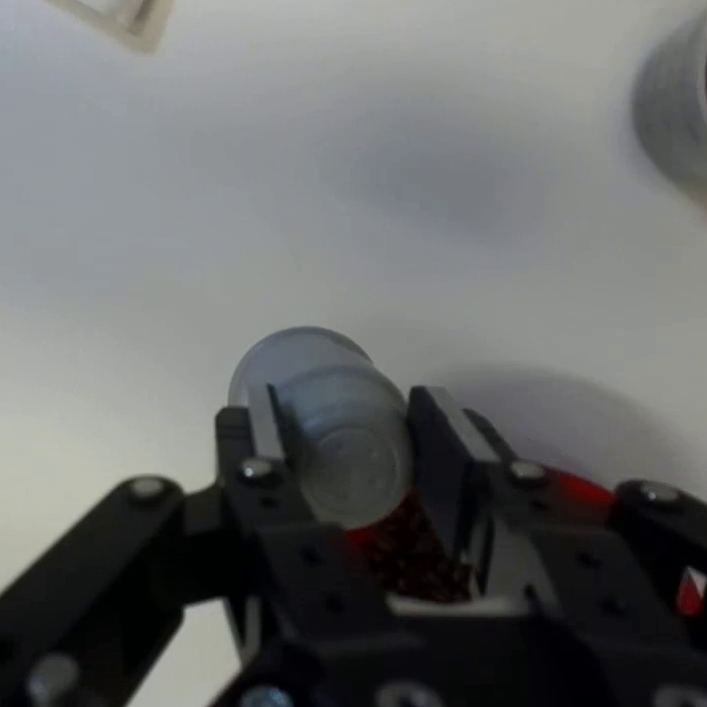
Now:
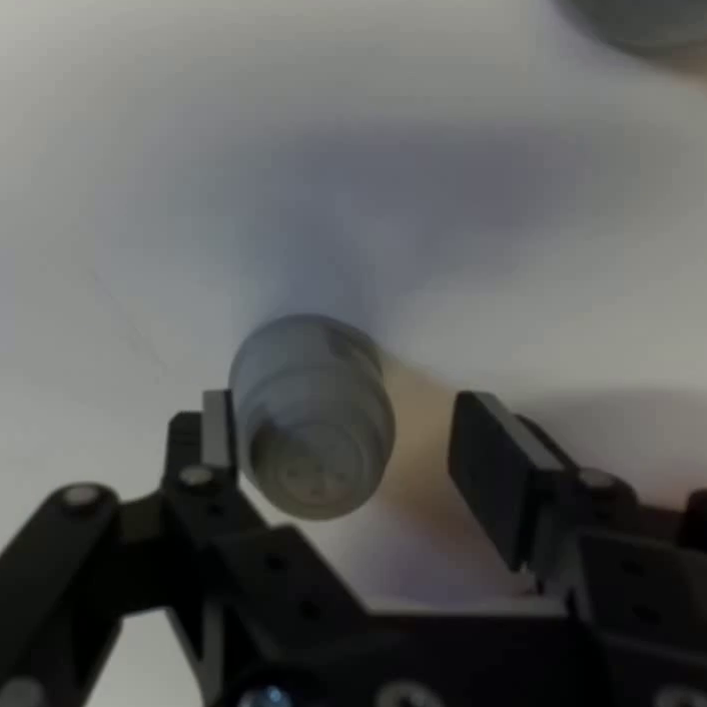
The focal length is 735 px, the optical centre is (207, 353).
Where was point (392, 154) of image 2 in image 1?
[493, 185]
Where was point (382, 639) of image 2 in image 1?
on the gripper
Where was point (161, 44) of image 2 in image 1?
[378, 68]
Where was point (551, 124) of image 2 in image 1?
[599, 201]
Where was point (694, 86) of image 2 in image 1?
[698, 209]
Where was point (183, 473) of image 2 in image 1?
on the gripper
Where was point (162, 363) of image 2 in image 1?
[300, 264]
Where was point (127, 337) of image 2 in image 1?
[285, 241]
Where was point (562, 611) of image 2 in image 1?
on the gripper
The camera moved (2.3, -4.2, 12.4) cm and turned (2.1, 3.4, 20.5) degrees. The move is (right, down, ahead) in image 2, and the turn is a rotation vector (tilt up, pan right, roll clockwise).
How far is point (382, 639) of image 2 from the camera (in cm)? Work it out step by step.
Match in image 1: it moves with the camera, so can't triangulate
Estimated depth ≈ 8.1 cm
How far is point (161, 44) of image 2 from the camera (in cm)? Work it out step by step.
Match in image 1: (378, 68)
Lens distortion: small
With the camera's turn undone = (378, 68) rotated by (-2.1, -3.4, -20.5) degrees = (228, 67)
Parallax in x = 228 − 161 = 67 px
Pixels from centre = 228 − 207 = 21 px
Depth = (focal length × move right − pixels from centre × move ahead) / parallax = (735 × 2.3 − 21 × 12.4) / 67 = (1690.5 − 260.4) / 67 = 1430.1 / 67 = 21.3 cm
